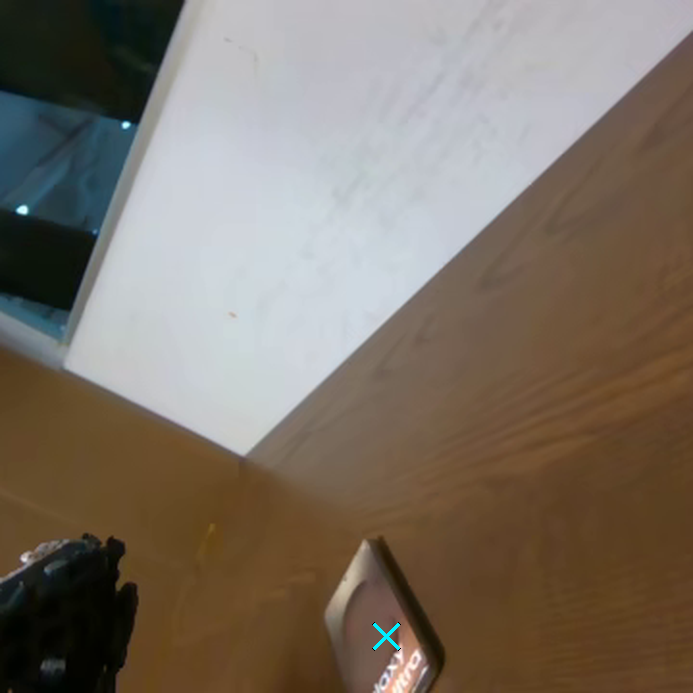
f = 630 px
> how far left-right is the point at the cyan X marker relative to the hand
That's 12 millimeters left.
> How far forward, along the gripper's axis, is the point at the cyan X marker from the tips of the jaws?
227 millimeters ahead.
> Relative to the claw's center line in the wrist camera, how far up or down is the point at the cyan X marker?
It's 281 millimeters down.
